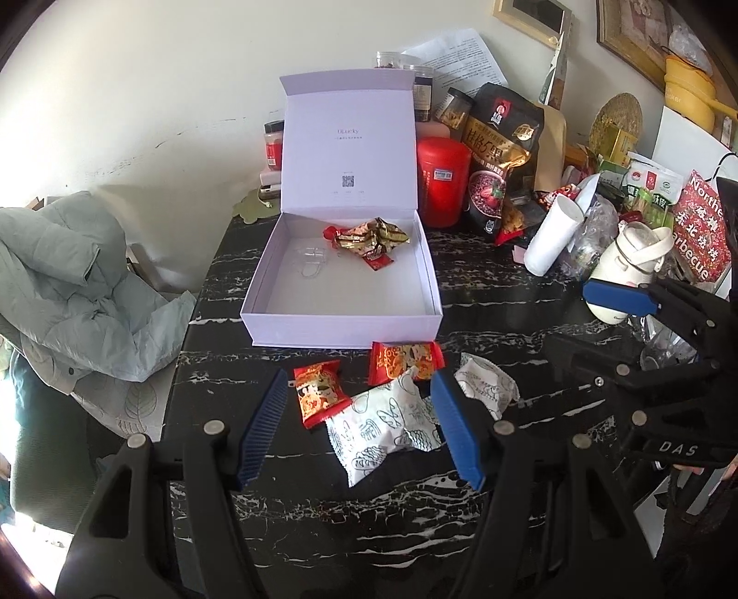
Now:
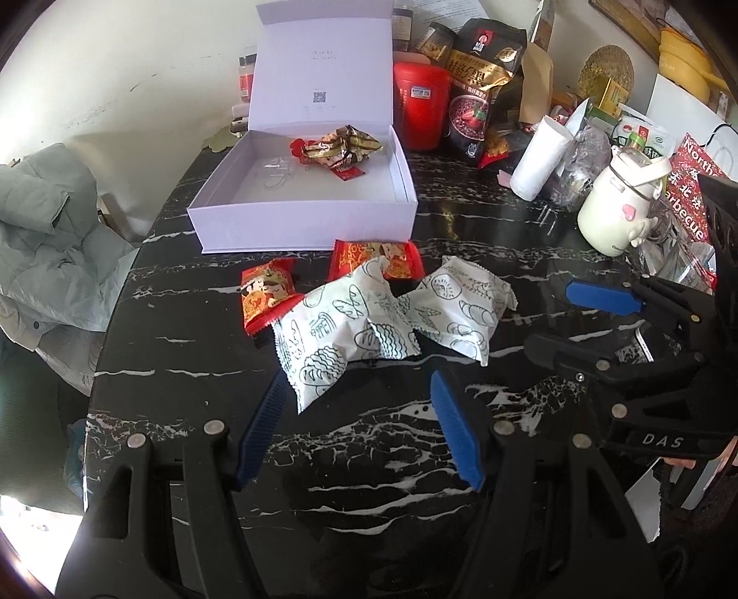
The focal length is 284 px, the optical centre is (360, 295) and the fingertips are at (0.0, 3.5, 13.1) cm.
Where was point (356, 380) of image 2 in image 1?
[392, 461]
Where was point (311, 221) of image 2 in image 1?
[352, 329]
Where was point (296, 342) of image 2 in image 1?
[348, 438]
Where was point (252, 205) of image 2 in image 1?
[300, 316]
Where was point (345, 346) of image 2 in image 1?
[387, 446]
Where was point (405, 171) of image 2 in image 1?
[429, 267]
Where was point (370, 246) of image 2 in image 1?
[402, 350]
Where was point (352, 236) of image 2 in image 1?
[386, 339]
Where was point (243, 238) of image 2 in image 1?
[291, 337]
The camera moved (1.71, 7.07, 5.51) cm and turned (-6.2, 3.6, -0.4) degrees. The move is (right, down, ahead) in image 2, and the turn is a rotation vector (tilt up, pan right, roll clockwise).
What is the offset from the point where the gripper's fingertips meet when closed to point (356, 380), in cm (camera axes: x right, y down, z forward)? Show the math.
Same point in image 1: (392, 461)
Lens distortion: too large to triangulate
Depth by eye ~ 20.1 cm
Right of the camera ~ -0.3 cm
Down from the camera ~ 6.2 cm
Offset = (right, down, depth) - fingertips = (-0.3, 6.2, 20.1) - (0.0, 3.5, 13.1) = (-0.3, 2.7, 7.0) cm
Between the fingers? no
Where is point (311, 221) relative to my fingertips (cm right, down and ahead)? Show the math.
Same point in image 1: (352, 329)
Lens distortion: small
With the camera's turn undone = (352, 329) rotated by (6.2, -3.6, 0.4) degrees = (334, 298)
Disparity in y = 298 - 221 = 77 px
Pixels from centre = 298 - 295 = 3 px
Depth = (focal length * move down - pixels from centre * move ahead) / disparity = (284 * 7.07 - 3 * 5.51) / 77 = (2007.88 - 16.53) / 77 = 1991.35 / 77 = 25.9 cm
Right of the camera ~ -4.6 cm
Down from the camera ~ -6.9 cm
Offset = (right, down, depth) - fingertips = (-4.6, -6.9, 25.9) - (0.0, 3.5, 13.1) = (-4.6, -10.4, 12.8) cm
Between the fingers? no
